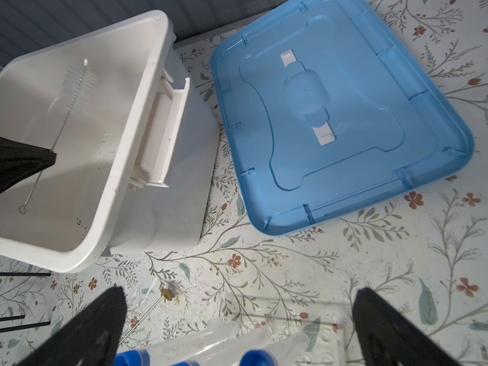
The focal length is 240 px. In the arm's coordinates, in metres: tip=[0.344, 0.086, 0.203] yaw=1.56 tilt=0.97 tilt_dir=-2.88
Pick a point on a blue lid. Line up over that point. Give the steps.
Blue lid: at (344, 129)
Going straight down, the gripper lands at: (303, 292)
Gap right in the picture ≈ 0.074 m
Gap up in the picture ≈ 0.170 m
Picture right, in the arm's axes = (cos(yaw), sin(yaw)) = (cos(1.56), sin(1.56)) = (0.011, 1.000)
Picture up, in the arm's axes = (-sin(yaw), cos(yaw)) = (-1.000, 0.011)
Move = gap right × picture right + gap up × picture up = 0.074 × (0.011, 1.000) + 0.170 × (-1.000, 0.011) = (-0.169, 0.076) m
Goal = tip + move = (0.344, 0.086) + (-0.169, 0.076) = (0.175, 0.162) m
Length of the move = √((-0.169)² + 0.076²) = 0.185 m
Lined up before moving (within 0.02 m)? 0.185 ≥ 0.02, so no
